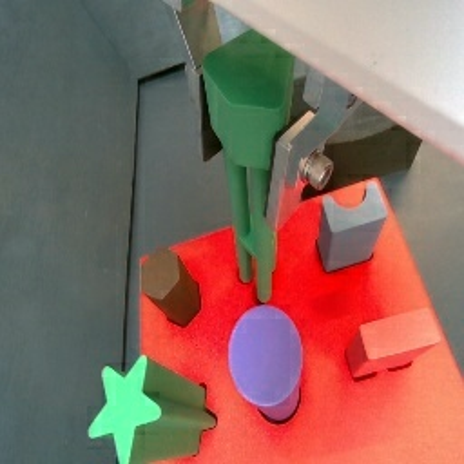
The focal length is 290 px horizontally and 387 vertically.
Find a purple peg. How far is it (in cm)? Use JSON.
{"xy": [267, 350], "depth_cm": 12.4}
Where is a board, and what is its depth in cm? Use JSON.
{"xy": [200, 263], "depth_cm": 26.0}
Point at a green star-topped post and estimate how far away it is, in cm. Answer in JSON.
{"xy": [131, 410], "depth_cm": 12.6}
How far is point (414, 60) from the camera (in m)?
0.061
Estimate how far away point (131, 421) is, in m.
0.124
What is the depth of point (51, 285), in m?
0.271
